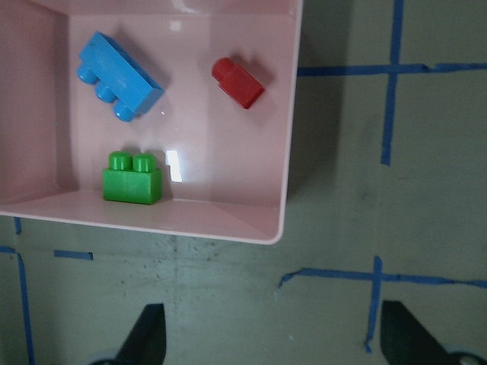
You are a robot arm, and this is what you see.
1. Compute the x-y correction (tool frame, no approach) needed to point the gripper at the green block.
14.7 centimeters to the left, 3.1 centimeters up
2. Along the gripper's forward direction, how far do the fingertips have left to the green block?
around 26.1 centimeters
